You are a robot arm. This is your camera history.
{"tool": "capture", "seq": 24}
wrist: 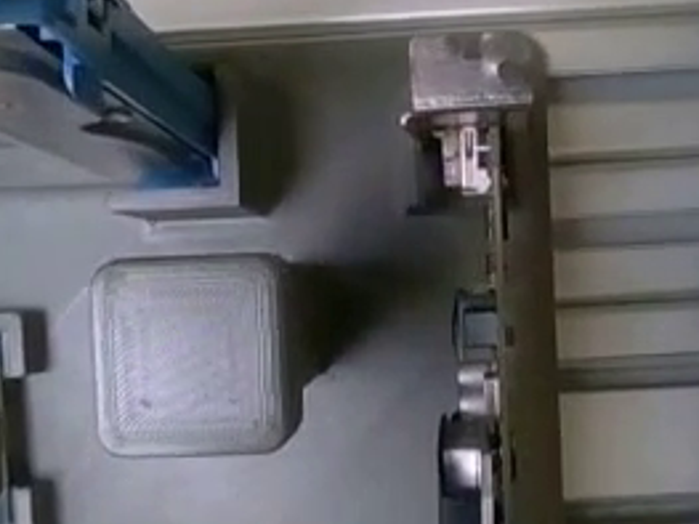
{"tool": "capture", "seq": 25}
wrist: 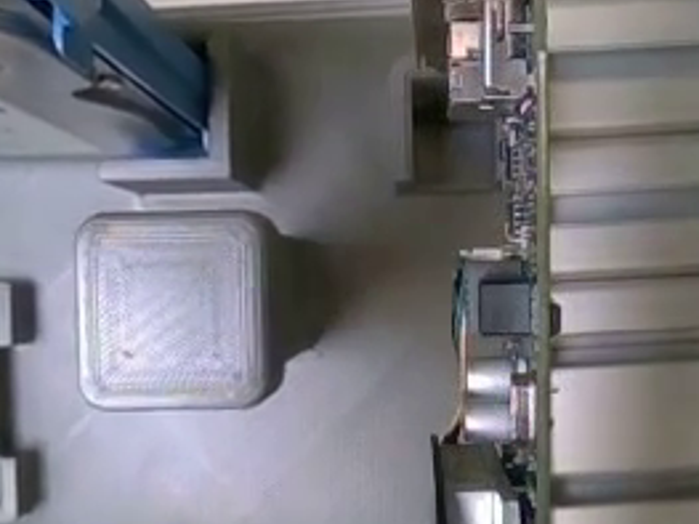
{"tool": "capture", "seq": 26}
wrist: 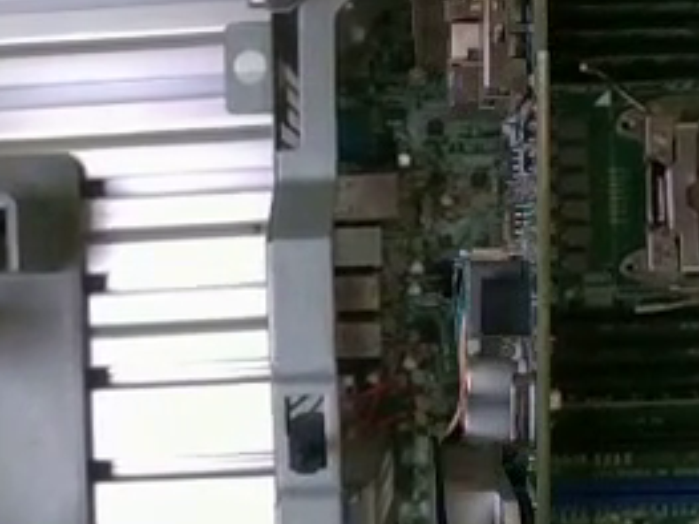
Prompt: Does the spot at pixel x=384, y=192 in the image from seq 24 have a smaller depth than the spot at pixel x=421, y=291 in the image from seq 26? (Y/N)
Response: Y

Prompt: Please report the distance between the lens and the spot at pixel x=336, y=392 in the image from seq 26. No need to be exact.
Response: 27 centimetres

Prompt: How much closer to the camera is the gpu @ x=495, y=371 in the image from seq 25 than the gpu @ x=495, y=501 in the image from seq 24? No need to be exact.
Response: 6 centimetres

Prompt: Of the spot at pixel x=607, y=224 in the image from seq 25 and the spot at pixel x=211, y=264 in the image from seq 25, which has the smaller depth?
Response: The spot at pixel x=211, y=264 in the image from seq 25

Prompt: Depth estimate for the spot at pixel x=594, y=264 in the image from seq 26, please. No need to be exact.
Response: 41 centimetres

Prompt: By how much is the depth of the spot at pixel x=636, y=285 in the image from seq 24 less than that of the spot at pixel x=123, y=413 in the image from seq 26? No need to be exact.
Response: 16 centimetres

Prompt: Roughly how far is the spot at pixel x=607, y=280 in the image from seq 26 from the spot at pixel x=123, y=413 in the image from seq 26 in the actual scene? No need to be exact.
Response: 21 centimetres

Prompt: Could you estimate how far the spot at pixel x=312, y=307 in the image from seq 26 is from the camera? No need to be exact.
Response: 27 centimetres

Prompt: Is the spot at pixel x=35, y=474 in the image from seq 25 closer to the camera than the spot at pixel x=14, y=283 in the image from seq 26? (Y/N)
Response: Y

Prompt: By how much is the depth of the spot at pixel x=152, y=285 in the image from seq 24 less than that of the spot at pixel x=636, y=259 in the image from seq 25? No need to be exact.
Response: 14 centimetres

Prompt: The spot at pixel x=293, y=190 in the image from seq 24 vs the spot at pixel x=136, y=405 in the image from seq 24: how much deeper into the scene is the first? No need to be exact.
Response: 14 centimetres

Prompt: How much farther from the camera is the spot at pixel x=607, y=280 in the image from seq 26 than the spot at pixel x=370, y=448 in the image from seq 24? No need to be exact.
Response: 12 centimetres

